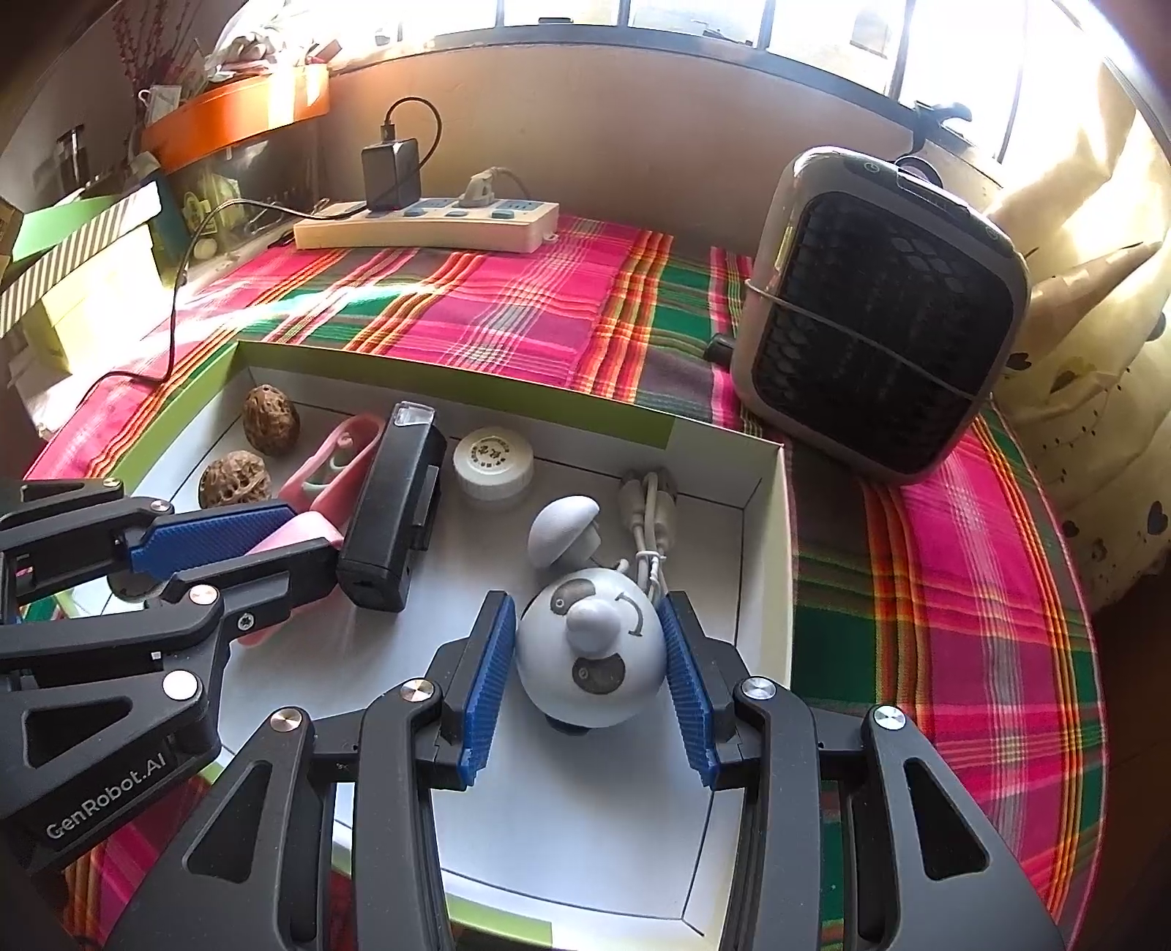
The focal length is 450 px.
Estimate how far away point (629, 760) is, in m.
0.107
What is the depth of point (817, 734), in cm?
6.7
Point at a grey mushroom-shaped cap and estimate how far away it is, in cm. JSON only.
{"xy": [563, 532], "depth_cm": 12.5}
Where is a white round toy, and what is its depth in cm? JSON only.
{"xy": [591, 652], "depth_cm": 10.1}
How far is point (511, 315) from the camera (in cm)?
24.1
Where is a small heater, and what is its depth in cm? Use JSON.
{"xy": [884, 305], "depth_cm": 12.9}
